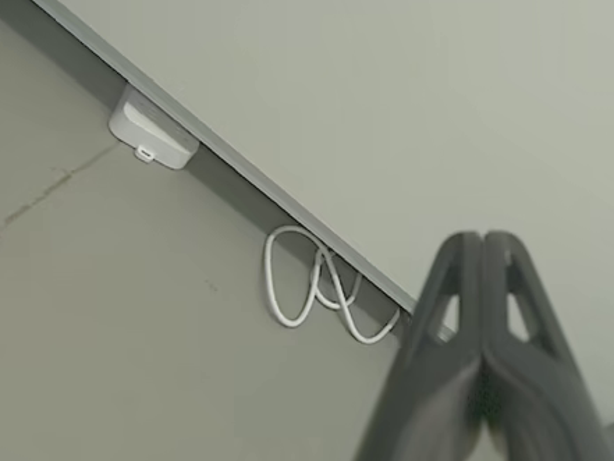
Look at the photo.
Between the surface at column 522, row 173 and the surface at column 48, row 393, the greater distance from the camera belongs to the surface at column 522, row 173.
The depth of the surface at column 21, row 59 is 82.4 cm.
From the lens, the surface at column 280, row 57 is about 74.2 cm away.
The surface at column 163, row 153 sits 85.5 cm from the camera.
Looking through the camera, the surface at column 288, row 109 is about 77.3 cm away.
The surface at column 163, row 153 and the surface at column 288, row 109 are 16.8 cm apart.
